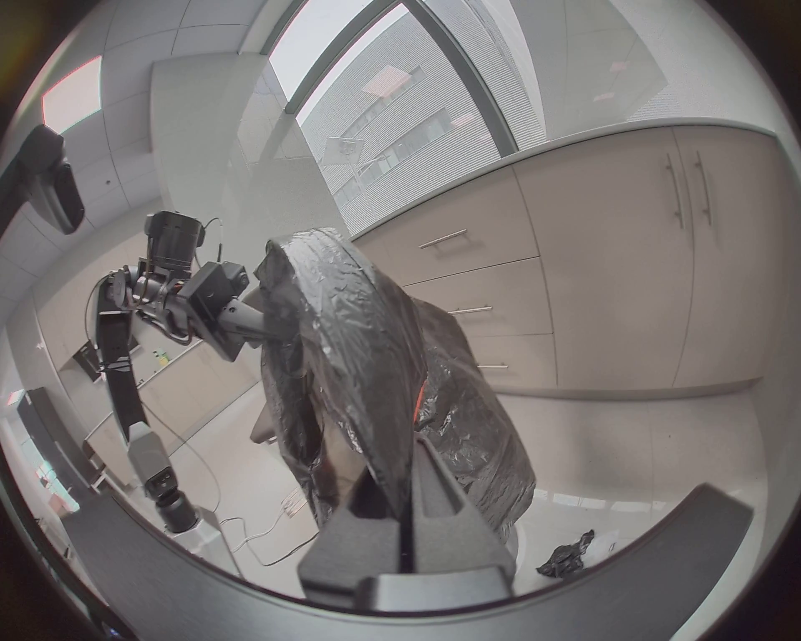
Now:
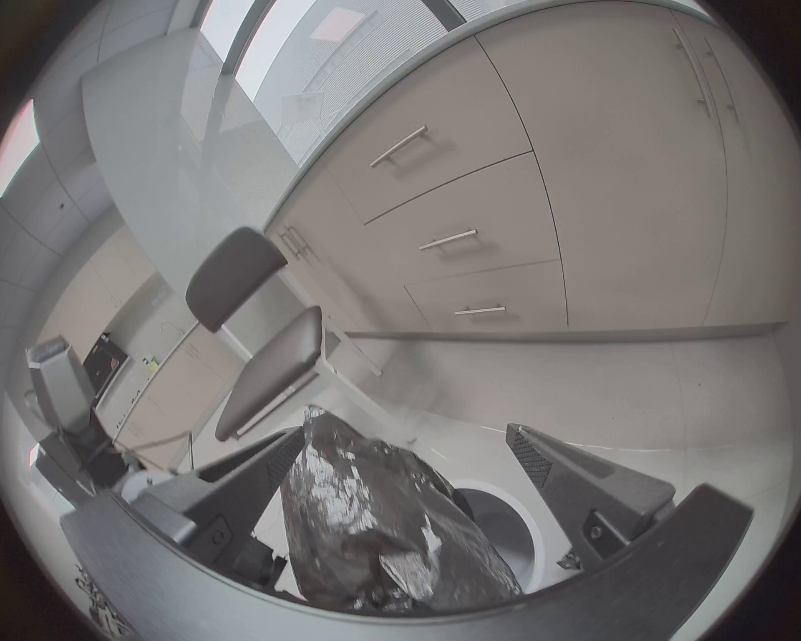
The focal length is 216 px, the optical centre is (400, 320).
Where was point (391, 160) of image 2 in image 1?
[436, 246]
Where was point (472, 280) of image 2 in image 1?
[483, 342]
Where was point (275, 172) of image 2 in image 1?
[321, 215]
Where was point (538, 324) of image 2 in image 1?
[533, 381]
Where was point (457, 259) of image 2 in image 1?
[474, 325]
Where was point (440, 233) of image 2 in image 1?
[463, 303]
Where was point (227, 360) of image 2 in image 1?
[237, 374]
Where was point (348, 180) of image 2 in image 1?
[397, 250]
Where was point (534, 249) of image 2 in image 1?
[533, 324]
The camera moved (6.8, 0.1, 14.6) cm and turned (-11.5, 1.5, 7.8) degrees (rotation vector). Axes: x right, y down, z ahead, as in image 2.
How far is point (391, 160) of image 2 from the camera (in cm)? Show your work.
In image 1: (436, 246)
Lens distortion: too large to triangulate
Depth by eye ≈ 39.7 cm
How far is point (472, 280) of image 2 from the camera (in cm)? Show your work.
In image 1: (483, 342)
Lens distortion: small
Corrected for the turn = (483, 342) rotated by (11.5, -1.5, -7.8) degrees = (476, 288)
Parallax in y = 288 - 280 = 8 px, too small to triangulate
Depth by eye ≈ 54.0 cm
